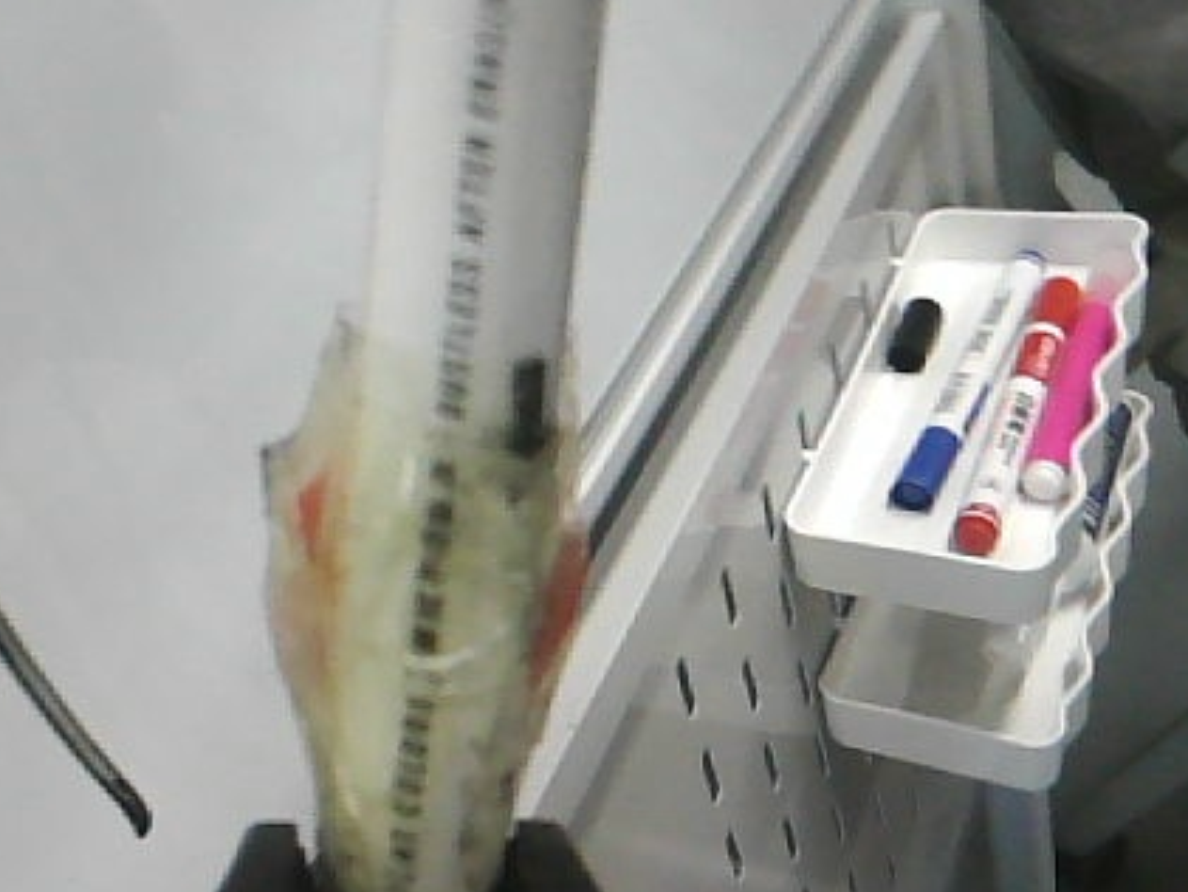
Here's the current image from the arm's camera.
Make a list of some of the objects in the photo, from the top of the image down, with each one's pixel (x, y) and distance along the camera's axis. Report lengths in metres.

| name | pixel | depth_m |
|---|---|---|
| black marker cap | [918, 326] | 0.546 |
| blue marker | [966, 390] | 0.514 |
| pink highlighter | [1068, 405] | 0.488 |
| red marker | [997, 472] | 0.478 |
| white plastic tray | [845, 532] | 0.476 |
| white plastic tray | [1003, 704] | 0.511 |

